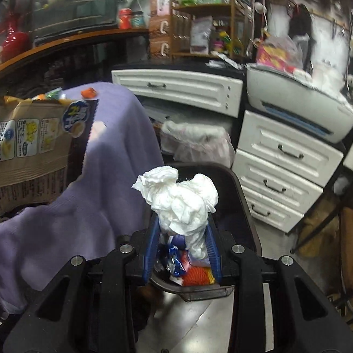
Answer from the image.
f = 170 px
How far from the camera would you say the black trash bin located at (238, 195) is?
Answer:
34.8 cm
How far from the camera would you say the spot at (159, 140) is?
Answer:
92.0 cm
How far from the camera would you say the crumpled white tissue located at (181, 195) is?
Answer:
10.8 cm
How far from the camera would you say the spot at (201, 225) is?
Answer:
9.7 cm
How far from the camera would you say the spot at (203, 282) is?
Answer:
38.6 cm
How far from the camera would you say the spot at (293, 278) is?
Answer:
4.7 cm
